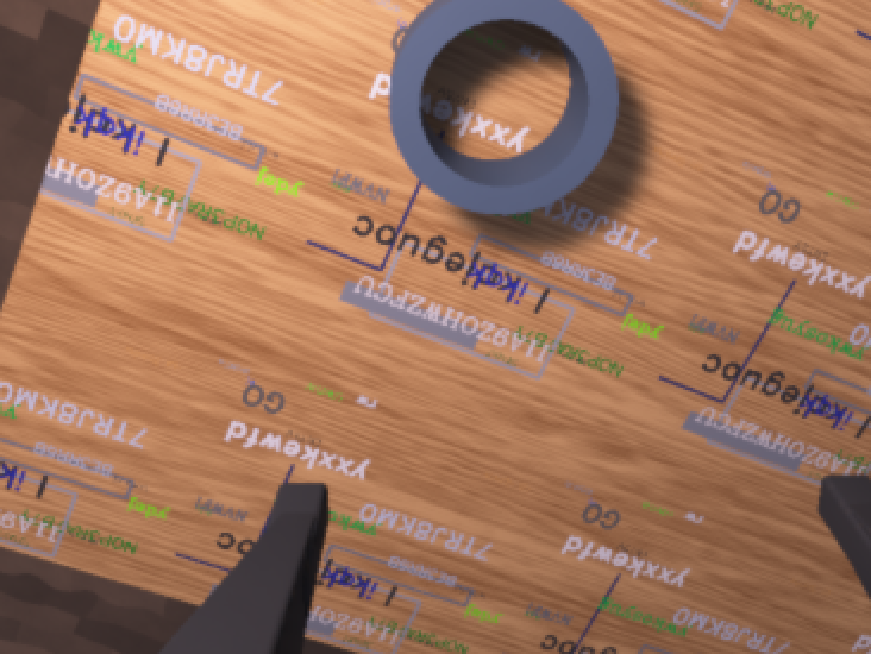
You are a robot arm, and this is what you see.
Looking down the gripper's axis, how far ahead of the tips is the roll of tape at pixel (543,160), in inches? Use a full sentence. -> For the fingertips to be even with the roll of tape at pixel (543,160), the arm must advance 10.5 in.
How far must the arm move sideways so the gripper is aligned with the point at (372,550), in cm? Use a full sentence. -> Laterally, the point at (372,550) lies away from the gripper tips by 7.0 cm left.
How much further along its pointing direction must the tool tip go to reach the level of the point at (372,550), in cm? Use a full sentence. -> The fingertips would draw level with the point at (372,550) after a forward move of 29.4 cm.
